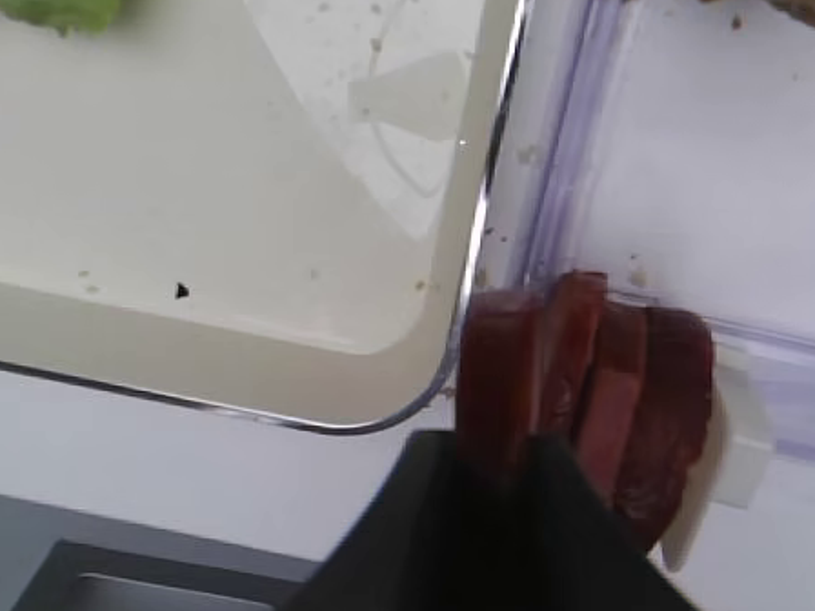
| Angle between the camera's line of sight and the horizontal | 65 degrees |
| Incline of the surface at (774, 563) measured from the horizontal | 0 degrees |
